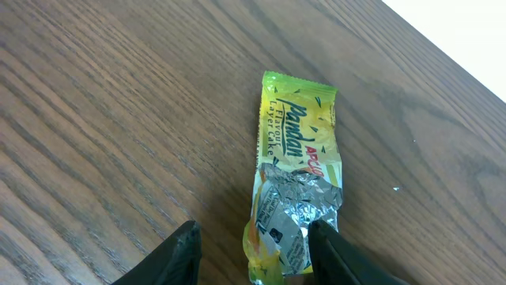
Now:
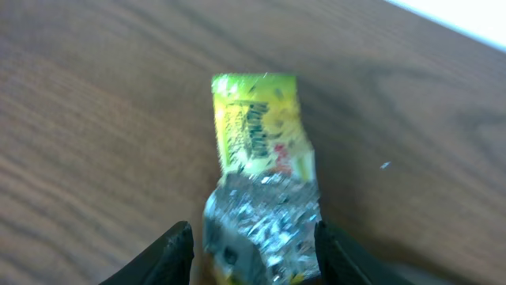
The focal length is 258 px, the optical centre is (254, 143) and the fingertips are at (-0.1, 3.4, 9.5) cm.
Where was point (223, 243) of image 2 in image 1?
[270, 225]
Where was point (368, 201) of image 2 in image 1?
[375, 216]
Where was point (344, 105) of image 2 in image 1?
[370, 127]
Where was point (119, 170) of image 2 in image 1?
[163, 135]
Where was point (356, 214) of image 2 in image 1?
[362, 225]
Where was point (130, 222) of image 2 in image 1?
[167, 186]
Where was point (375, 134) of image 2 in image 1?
[392, 159]
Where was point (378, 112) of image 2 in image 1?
[398, 140]
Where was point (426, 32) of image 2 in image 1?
[455, 77]
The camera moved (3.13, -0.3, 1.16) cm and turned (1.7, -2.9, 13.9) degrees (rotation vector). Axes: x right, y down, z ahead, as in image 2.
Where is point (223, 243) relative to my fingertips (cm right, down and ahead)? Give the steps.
Same point in image 1: (270, 225)
Lens distortion: small
With the camera's turn undone = (270, 225) rotated by (-1.7, 2.9, -13.9) degrees = (304, 226)
Disparity in x = 304 - 223 = 81 px
Pixels from centre = 304 - 254 = 50 px
Depth = (focal length · move right - pixels from centre · move ahead) / disparity = (258 · 3.13 - 50 · 1.16) / 81 = (807.54 - 58) / 81 = 749.54 / 81 = 9.3 cm
Right of the camera = (x - centre x) · depth / focal length = (223 - 254) · 9.3 / 258 = -1.1 cm
Down from the camera = (y - centre y) · depth / focal length = (243 - 143) · 9.3 / 258 = 3.6 cm
Offset = (right, down, depth) - fingertips = (-1.1, 3.6, 9.3) - (-0.1, 3.4, 9.5) = (-1.0, 0.2, -0.2) cm
Would closing now pinch that exact spot? yes
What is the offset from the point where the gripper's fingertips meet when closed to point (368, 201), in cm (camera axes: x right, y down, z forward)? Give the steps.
Same point in image 1: (375, 216)
Lens distortion: small
With the camera's turn undone = (375, 216) rotated by (-1.7, 2.9, -13.9) degrees = (408, 192)
Disparity in x = 408 - 368 = 40 px
Pixels from centre = 408 - 254 = 154 px
Depth = (focal length · move right - pixels from centre · move ahead) / disparity = (258 · 3.13 - 154 · 1.16) / 40 = (807.54 - 178.64) / 40 = 628.9 / 40 = 15.7 cm
Right of the camera = (x - centre x) · depth / focal length = (368 - 254) · 15.7 / 258 = 6.9 cm
Down from the camera = (y - centre y) · depth / focal length = (201 - 143) · 15.7 / 258 = 3.5 cm
Offset = (right, down, depth) - fingertips = (6.9, 3.5, 15.7) - (-0.1, 3.4, 9.5) = (7.0, 0.1, 6.2) cm
Would closing now pinch that exact spot? no
